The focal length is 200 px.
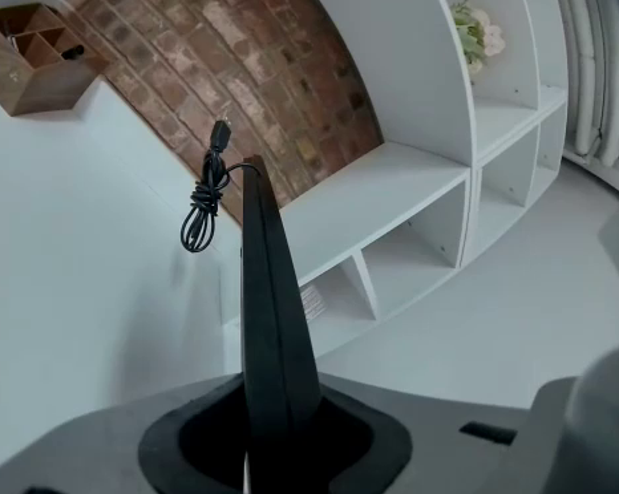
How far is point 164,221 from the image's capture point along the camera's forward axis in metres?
0.293

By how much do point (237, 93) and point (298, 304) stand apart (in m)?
0.486

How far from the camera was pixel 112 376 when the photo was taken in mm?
96

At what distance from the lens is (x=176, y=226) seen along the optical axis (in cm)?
31.8

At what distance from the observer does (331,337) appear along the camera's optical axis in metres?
0.500

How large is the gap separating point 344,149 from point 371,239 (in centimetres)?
34.7

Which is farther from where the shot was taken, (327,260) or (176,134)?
(176,134)

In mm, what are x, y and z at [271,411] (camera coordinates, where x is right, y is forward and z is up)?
(-13, 68, -70)

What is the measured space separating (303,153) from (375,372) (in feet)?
2.117

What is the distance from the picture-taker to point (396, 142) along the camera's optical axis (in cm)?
46.6

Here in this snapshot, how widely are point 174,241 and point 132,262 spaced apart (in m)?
0.108

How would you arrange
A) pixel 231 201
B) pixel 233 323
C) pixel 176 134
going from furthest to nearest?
pixel 231 201, pixel 176 134, pixel 233 323

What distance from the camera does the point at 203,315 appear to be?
0.266m

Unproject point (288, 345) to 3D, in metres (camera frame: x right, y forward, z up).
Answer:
(-0.009, 0.089, -0.048)

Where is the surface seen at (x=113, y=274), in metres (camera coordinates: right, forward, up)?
(-0.211, 0.153, -0.024)

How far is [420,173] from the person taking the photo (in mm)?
357

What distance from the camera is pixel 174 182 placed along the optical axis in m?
0.354

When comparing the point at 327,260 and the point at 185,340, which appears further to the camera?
the point at 327,260

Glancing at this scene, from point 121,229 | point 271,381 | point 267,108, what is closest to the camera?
point 271,381

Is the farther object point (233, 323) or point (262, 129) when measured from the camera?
point (262, 129)

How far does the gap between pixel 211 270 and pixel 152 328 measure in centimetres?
19.6

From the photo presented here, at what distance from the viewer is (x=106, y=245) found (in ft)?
0.532

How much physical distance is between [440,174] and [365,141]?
28.4 centimetres
